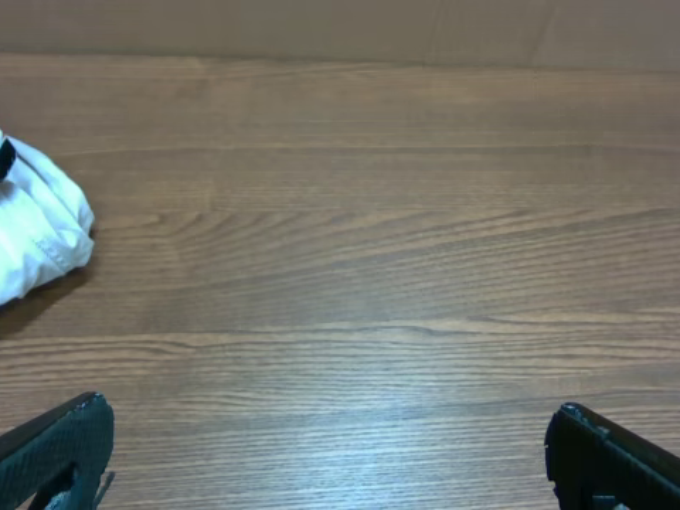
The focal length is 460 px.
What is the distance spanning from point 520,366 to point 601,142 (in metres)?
0.333

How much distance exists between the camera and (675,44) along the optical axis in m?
0.626

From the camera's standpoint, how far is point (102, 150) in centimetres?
46.3

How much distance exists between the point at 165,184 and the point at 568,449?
1.417ft

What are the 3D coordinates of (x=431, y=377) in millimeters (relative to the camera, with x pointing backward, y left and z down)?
(-366, -72, 97)

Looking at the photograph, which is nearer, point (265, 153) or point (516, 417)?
point (516, 417)

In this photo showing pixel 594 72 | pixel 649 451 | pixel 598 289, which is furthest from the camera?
pixel 594 72

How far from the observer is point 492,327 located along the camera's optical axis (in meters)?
0.397

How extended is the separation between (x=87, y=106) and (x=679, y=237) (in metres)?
0.649

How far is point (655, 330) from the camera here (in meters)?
0.413

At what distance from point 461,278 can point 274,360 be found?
0.184 m

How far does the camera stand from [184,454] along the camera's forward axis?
31.4 cm

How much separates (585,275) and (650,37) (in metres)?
0.398

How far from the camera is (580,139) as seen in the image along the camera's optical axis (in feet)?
1.823

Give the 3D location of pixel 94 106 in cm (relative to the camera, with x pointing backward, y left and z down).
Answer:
(-49.9, 27.0, -16.3)

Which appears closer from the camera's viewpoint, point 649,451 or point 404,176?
point 649,451

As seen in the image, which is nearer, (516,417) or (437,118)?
(516,417)

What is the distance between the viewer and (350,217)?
1.473ft

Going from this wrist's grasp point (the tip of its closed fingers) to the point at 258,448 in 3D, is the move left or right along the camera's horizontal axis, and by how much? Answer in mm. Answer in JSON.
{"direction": "left", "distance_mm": 55}

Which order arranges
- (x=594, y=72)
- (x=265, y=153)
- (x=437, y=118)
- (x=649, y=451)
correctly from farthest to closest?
(x=594, y=72), (x=437, y=118), (x=265, y=153), (x=649, y=451)

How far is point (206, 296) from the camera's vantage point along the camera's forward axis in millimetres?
384

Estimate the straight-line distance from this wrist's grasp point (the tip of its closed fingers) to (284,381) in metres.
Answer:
0.266

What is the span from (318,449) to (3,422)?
0.719 feet

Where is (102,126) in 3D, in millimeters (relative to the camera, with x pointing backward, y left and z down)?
(-483, 253, -136)

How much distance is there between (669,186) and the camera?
0.526 metres

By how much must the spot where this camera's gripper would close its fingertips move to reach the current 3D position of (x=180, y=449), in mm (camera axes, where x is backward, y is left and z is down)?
(-220, 108, 101)

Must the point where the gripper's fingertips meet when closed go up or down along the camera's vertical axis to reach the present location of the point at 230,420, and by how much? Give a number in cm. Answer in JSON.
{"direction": "down", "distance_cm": 8.5}
